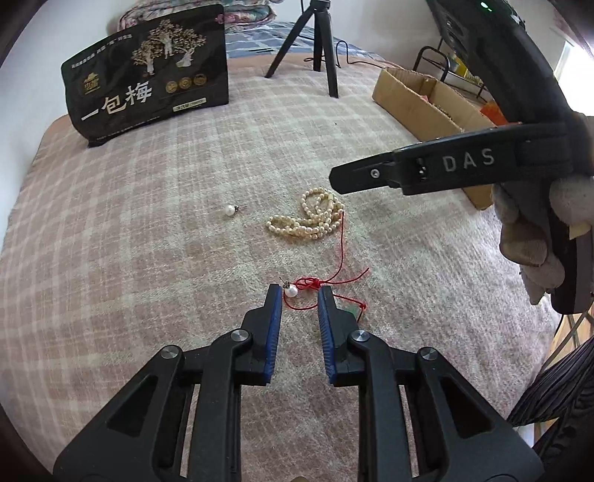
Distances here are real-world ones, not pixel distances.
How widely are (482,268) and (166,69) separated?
428mm

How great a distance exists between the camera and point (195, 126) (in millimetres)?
237

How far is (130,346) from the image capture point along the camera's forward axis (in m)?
0.113

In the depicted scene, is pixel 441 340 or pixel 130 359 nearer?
pixel 130 359

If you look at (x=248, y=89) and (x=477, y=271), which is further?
(x=248, y=89)

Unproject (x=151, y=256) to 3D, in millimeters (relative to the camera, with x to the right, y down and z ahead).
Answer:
(-112, 18, 150)

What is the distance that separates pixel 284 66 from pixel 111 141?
0.345 meters

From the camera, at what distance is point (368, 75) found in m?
0.403

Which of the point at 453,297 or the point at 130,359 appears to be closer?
the point at 130,359

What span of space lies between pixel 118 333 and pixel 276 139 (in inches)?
9.23

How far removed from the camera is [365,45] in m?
1.350

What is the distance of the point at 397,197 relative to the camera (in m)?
0.206

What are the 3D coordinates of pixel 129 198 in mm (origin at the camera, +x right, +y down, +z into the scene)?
(-161, -34, 174)

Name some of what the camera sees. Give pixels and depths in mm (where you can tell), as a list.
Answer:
- pearl necklace (310, 217)
- red cord (340, 260)
- green pendant (355, 310)
- black snack bag (149, 74): 191 mm
- pearl earring (290, 290): 147 mm

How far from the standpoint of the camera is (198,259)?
6.07 inches

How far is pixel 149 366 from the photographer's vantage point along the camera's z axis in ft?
0.179

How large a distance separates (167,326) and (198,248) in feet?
0.202

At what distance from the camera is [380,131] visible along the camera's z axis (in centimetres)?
26.5
